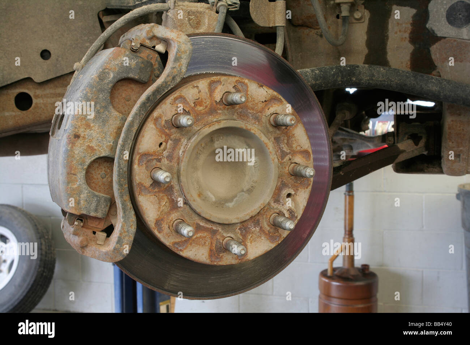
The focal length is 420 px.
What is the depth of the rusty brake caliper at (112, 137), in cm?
55.5
